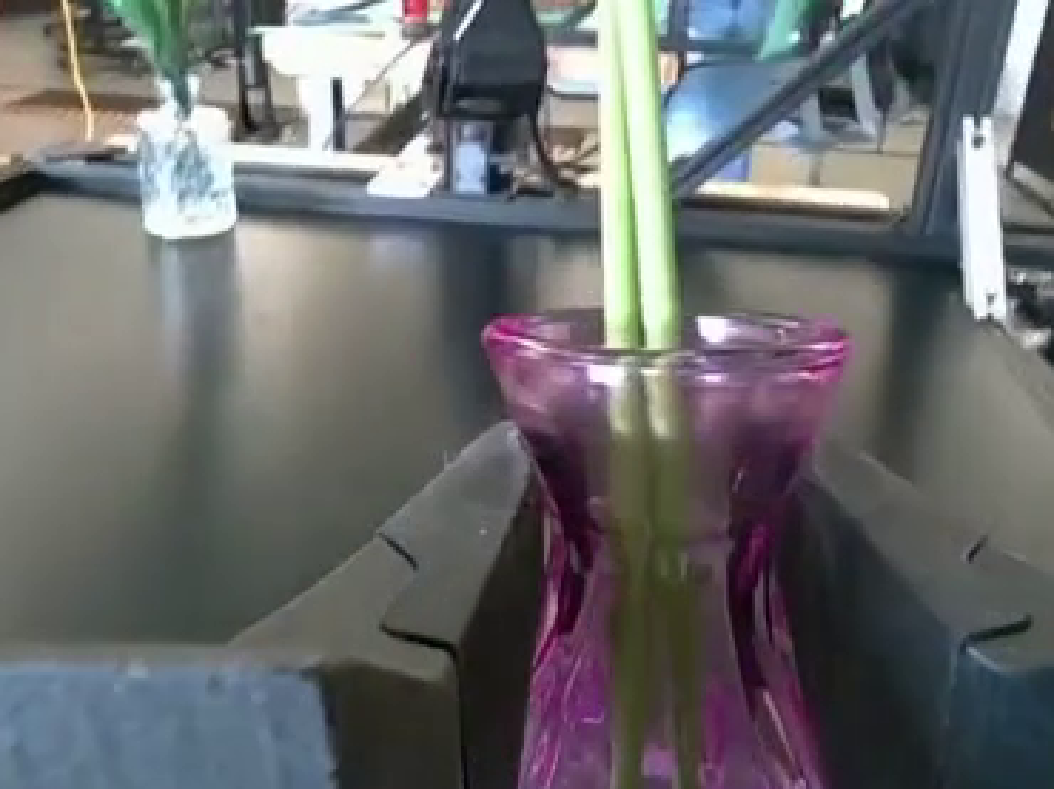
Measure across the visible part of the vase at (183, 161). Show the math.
True size ~ 6.5 cm
Opposite edges: (137, 166), (233, 157)
Apparent size = sqrt((233 - 137)**2 + (166 - 157)**2) = 96 px
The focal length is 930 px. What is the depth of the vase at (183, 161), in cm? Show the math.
Distance = focal length * true size / apparent size = 930 * 6.5 / 96 = 63.0 cm
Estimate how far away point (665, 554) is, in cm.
8.7
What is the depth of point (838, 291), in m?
0.634
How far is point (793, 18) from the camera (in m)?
1.816
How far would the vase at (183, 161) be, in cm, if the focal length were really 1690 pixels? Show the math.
Distance = focal length * true size / apparent size = 1690 * 6.5 / 96 = 114.4 cm
